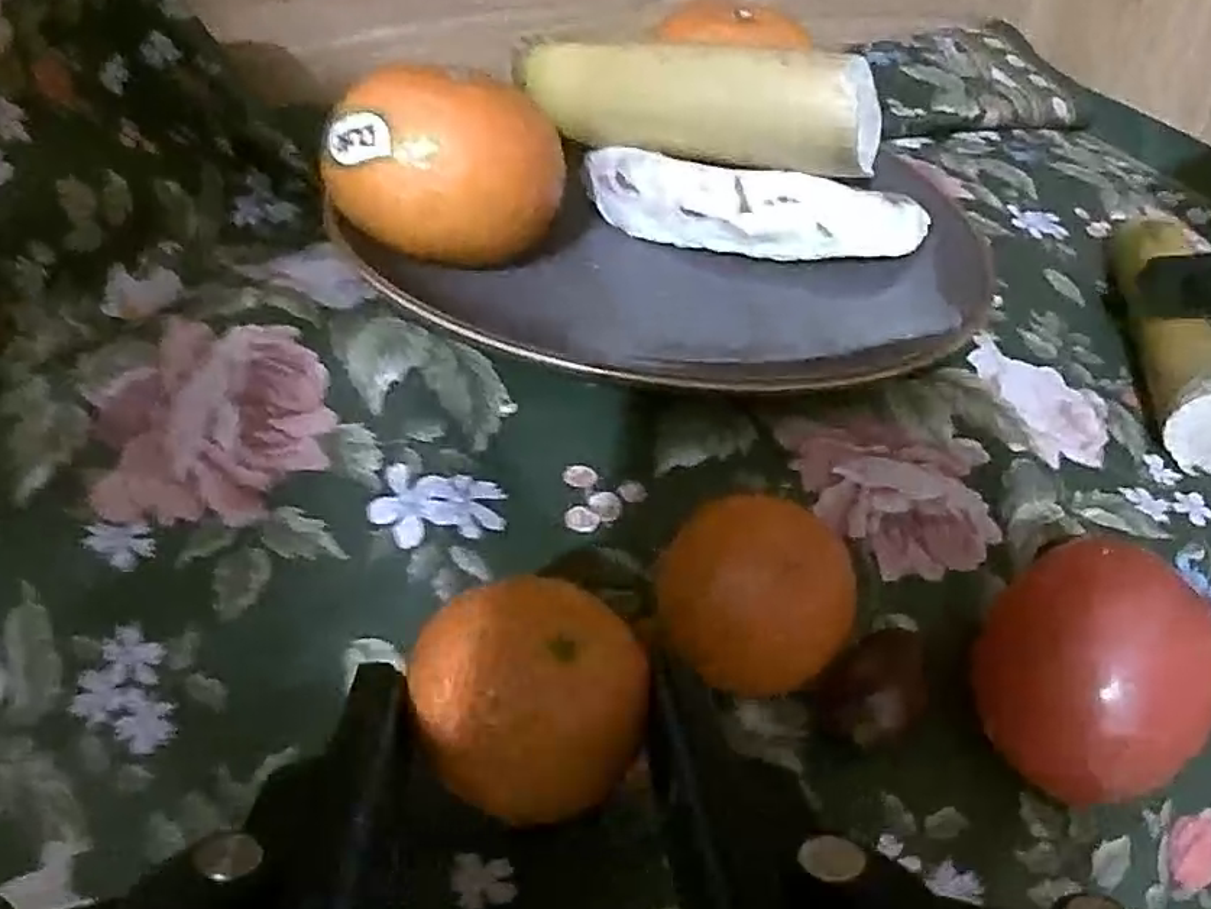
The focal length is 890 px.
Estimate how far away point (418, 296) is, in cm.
20.5
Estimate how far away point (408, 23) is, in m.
0.300
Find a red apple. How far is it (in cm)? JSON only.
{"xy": [1103, 669], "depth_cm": 11.8}
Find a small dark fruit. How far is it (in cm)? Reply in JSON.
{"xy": [873, 688], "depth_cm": 14.9}
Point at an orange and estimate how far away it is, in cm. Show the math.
Position in the image: (525, 701)
Endpoints: (500, 581), (571, 818)
Size in the image = √((571 - 500)² + (818 - 581)²) = 247 px
True size ≈ 3.3 cm
Distance = focal length · true size / size in the image = 890 · 3.3 / 247 = 11.9 cm
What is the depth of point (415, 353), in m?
0.210
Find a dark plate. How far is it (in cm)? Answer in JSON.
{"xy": [674, 303], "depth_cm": 23.1}
